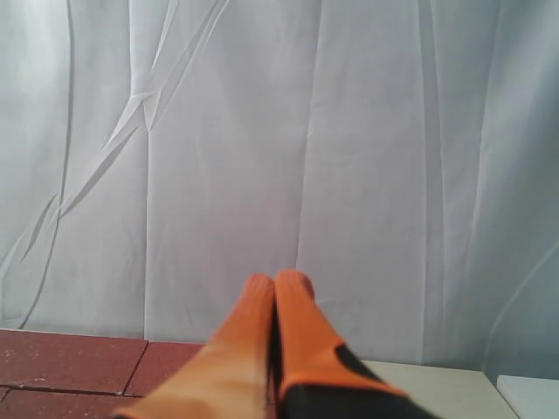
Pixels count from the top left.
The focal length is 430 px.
Let me know the depth of the spot at x=223, y=188. [cm] Leave out the unit. Answer: 68.9
At what distance from the camera does the spot at x=467, y=61 appear? [cm] Leave out the unit. Answer: 64.4
Point to a white curtain. Answer: x=367, y=131
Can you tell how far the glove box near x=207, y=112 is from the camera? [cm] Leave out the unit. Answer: Not visible
